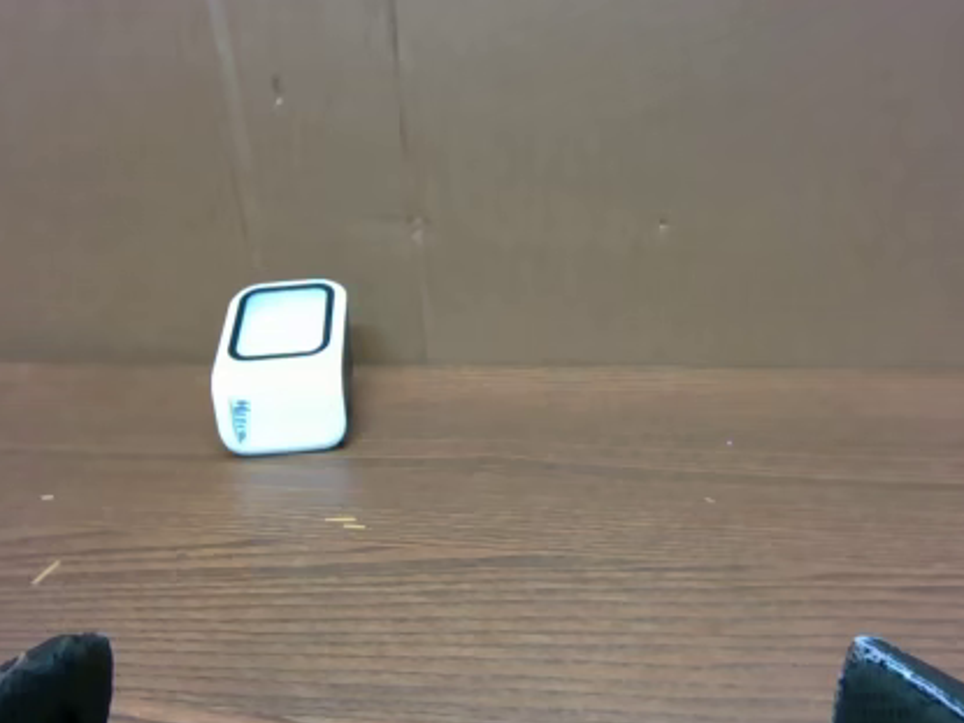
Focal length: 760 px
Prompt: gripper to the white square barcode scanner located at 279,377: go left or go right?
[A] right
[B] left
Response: B

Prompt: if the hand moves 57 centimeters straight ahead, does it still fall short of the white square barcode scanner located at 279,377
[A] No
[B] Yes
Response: A

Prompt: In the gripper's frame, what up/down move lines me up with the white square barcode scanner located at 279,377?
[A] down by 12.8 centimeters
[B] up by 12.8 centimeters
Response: A

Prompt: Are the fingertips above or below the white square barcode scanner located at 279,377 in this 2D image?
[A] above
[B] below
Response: B

